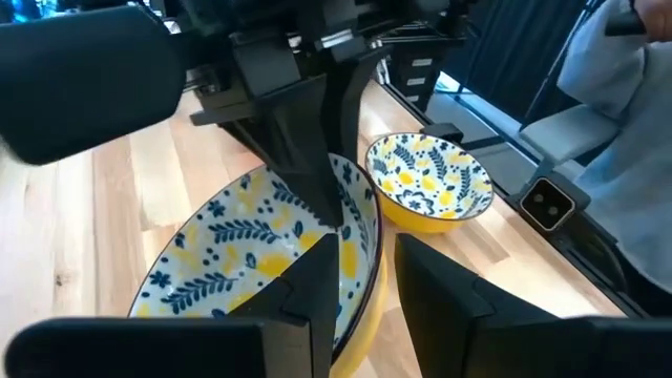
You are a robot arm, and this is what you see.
If the gripper moves 60cm in the direction it points, is it still short of the bowl at (433, 182), or not? Answer: no
What's the left-right separation from the fingertips to the bowl at (433, 182), in centimeters? Answer: 9.0cm right
